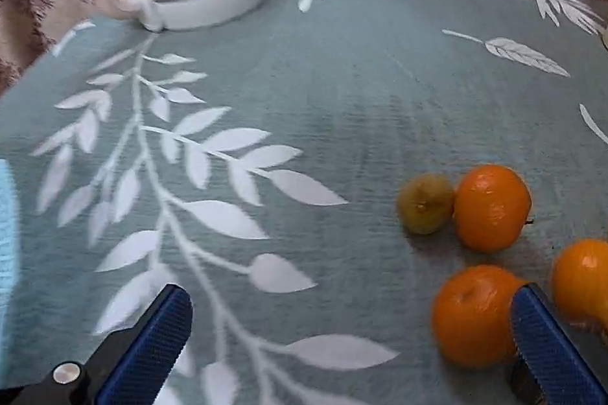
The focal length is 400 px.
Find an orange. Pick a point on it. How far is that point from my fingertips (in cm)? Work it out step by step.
Where the fingertips would meet: at (347, 281), depth ≈ 13.1 cm
Orange: at (494, 201), depth ≈ 16.2 cm
Forward = object depth − fingertip depth = 16.2 − 13.1 = 3.1 cm
Right of the fingertips ≈ 6.2 cm
Down from the fingertips ≈ -2.5 cm
Straight-line distance = √(forward² + right² + down²) = √(3.1² + 6.2² + (-2.5)²) = 7.4 cm
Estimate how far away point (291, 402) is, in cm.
13.1
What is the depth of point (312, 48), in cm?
29.4
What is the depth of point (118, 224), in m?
0.18
